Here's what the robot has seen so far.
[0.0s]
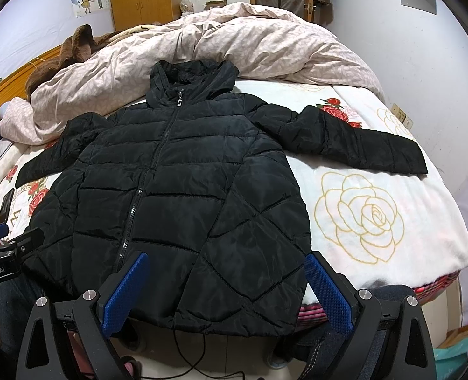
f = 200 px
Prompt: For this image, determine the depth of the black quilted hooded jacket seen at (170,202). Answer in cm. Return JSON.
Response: {"value_cm": 27.3}

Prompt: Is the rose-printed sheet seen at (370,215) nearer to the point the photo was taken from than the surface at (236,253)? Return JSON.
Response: {"value": false}

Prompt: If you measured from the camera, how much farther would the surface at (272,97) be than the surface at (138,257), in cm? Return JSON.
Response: {"value_cm": 46.0}

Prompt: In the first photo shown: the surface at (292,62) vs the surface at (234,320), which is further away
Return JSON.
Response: {"value": "surface at (292,62)"}

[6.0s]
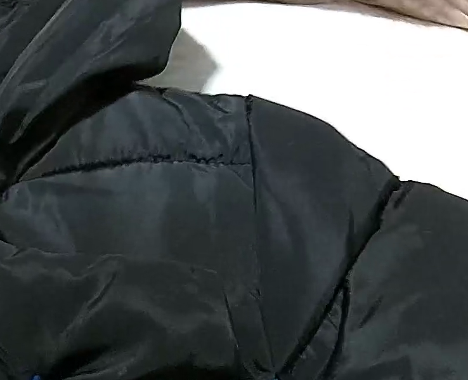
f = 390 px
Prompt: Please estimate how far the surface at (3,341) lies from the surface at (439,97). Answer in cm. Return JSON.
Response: {"value_cm": 28.4}

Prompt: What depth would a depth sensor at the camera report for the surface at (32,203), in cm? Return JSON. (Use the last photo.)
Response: {"value_cm": 11.5}

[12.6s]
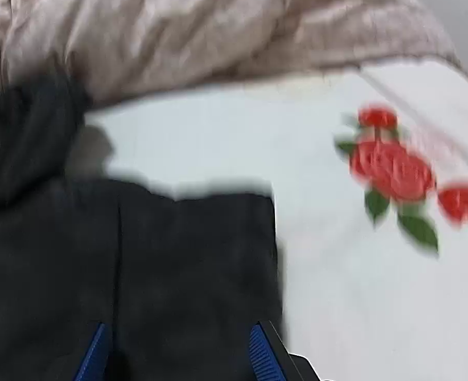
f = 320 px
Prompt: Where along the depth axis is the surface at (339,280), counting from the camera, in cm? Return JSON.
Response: {"value_cm": 20.3}

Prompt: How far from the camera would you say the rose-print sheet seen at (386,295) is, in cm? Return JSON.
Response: {"value_cm": 19.0}

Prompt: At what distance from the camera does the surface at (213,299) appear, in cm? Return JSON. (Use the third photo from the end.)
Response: {"value_cm": 19.4}

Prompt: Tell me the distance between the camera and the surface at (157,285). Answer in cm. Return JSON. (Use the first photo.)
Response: {"value_cm": 20.2}

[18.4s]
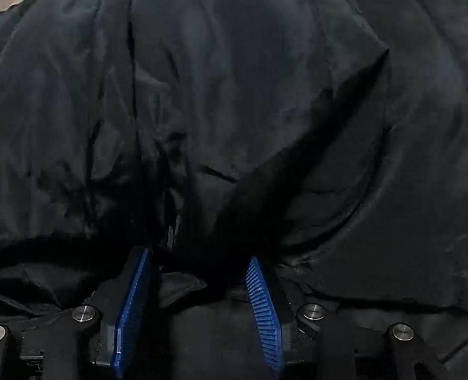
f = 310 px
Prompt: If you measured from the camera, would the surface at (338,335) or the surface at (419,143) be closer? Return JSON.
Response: {"value": "surface at (338,335)"}

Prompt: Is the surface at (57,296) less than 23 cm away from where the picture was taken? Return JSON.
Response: {"value": true}

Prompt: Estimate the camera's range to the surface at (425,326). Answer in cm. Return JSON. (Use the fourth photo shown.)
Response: {"value_cm": 8.5}

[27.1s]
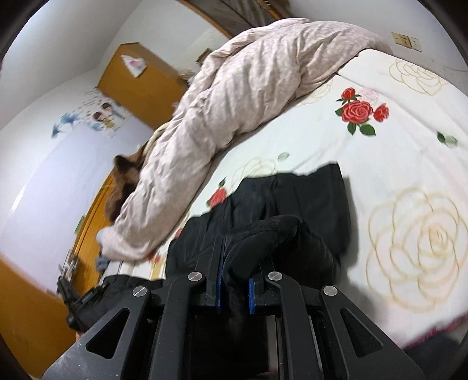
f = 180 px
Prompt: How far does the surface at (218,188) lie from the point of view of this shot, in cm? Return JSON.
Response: {"value_cm": 64.5}

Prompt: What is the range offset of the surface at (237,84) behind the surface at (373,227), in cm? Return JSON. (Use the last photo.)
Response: {"value_cm": 32.6}

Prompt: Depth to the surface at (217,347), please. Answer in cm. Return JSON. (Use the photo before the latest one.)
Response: {"value_cm": 8.8}

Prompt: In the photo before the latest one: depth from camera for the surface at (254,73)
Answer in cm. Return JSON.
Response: {"value_cm": 9.6}

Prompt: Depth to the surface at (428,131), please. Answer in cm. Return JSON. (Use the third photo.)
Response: {"value_cm": 30.5}

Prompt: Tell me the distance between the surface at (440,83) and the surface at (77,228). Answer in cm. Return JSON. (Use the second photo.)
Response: {"value_cm": 27.0}

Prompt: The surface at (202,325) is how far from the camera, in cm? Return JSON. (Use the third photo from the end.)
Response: {"value_cm": 13.7}

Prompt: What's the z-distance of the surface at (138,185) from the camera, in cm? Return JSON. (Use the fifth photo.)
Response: {"value_cm": 73.8}

